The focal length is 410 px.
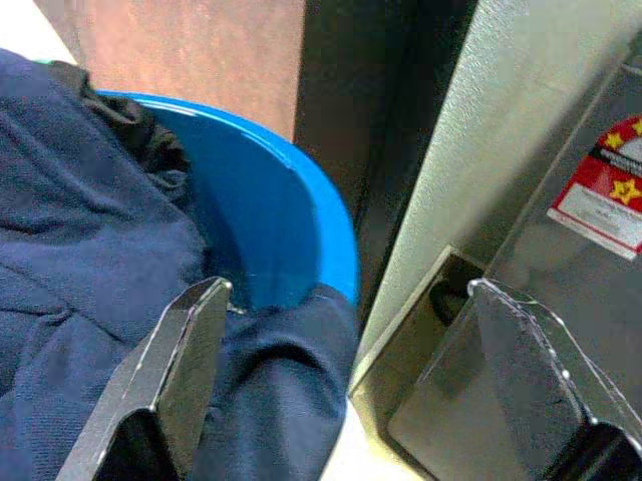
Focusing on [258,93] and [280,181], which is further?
[258,93]

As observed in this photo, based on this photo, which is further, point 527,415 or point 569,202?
point 569,202

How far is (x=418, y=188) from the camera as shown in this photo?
459 mm

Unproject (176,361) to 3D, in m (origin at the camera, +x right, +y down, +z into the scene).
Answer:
(-0.028, 0.023, 0.076)

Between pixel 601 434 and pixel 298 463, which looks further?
pixel 298 463

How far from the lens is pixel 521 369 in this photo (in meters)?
0.086

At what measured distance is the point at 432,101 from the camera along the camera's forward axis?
390 mm

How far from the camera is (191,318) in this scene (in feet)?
0.283

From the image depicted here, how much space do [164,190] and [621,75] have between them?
38.9 centimetres

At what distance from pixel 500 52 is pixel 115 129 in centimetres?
39.5

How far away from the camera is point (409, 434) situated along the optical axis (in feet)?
2.610

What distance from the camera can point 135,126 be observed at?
0.908ft

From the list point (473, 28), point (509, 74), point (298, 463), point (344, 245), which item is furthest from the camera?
point (509, 74)

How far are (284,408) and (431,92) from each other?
347 millimetres

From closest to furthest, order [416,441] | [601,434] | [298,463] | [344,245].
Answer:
[601,434] → [298,463] → [344,245] → [416,441]

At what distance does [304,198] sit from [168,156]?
12.0 cm

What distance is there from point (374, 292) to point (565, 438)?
489 mm

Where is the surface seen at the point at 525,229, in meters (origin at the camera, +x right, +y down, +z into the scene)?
(0.225, -0.010, 0.457)

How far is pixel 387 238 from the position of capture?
504mm

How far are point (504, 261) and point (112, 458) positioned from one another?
1.657ft

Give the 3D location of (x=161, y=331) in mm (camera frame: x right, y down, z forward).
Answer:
(-33, 19, 82)

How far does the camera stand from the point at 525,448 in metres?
0.081

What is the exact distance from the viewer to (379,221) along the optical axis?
0.497 meters
